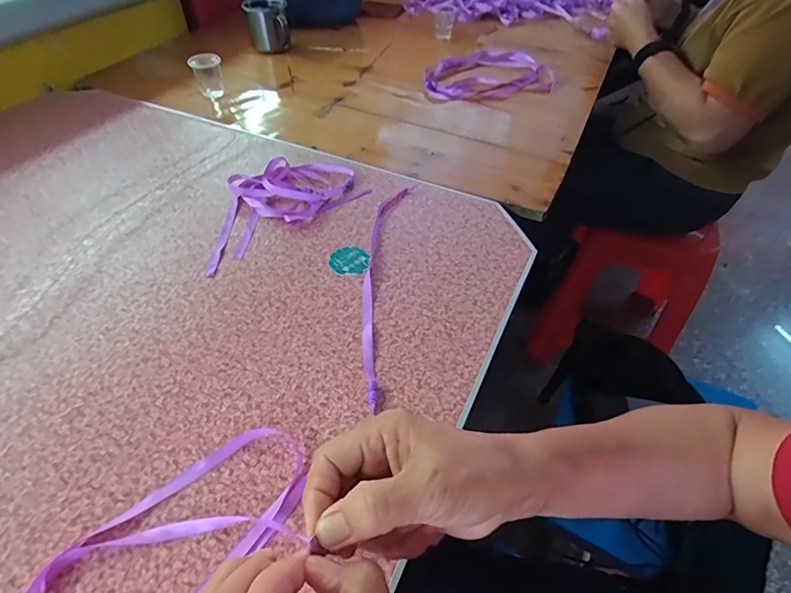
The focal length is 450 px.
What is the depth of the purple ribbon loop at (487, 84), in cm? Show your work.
Edges: (423, 80), (554, 75)
Physical size ≈ 24.7 cm
Apparent size = sqrt((554 - 423)^2 + (80 - 75)^2) = 131 px
Depth = focal length * physical size / apparent size = 450 * 24.7 / 131 = 84.8 cm
